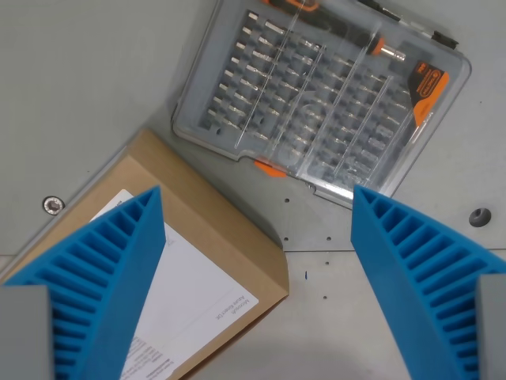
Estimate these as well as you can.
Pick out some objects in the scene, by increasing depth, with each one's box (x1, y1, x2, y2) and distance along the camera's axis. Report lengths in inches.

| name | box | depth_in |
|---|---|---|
| brown cardboard box | [7, 131, 289, 380] | 12.7 |
| clear screwdriver bit case | [172, 0, 470, 207] | 13.1 |

